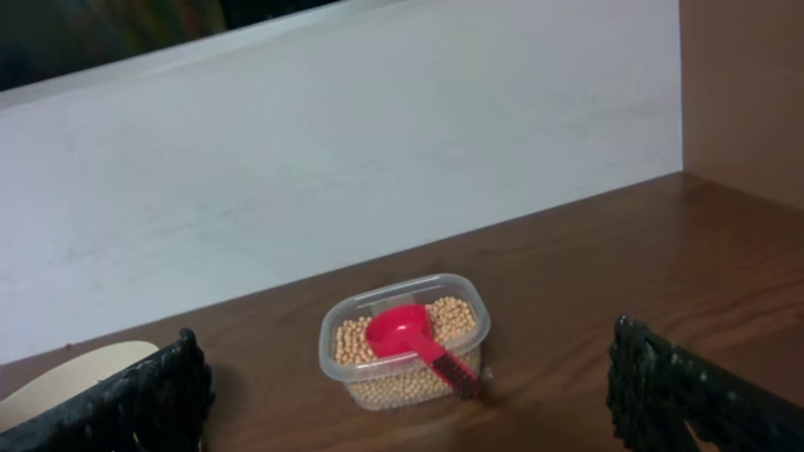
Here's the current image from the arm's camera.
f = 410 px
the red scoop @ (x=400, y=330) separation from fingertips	12.0 inches
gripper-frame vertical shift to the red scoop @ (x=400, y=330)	7.3 inches down
